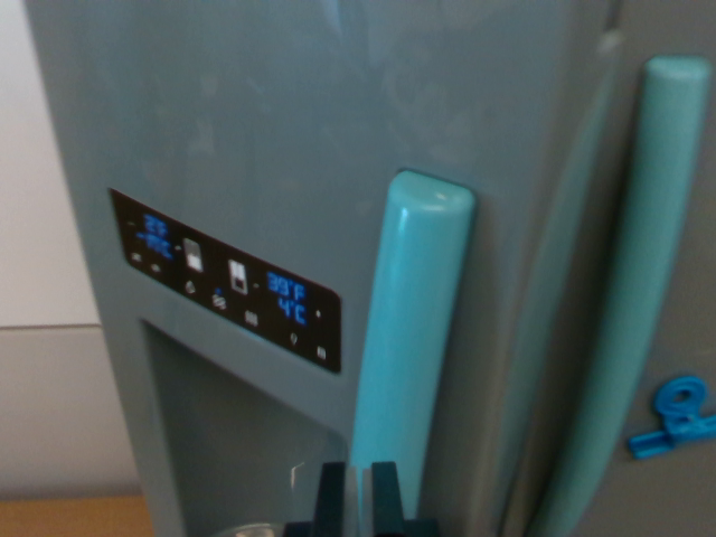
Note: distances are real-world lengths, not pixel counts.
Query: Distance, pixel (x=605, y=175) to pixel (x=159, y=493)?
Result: About 23.4 cm
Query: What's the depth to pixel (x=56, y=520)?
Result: About 54.0 cm
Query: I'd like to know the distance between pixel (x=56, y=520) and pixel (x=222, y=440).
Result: About 32.8 cm
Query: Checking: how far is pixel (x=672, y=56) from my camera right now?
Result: About 22.4 cm
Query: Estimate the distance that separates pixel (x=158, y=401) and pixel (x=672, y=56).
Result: About 22.3 cm
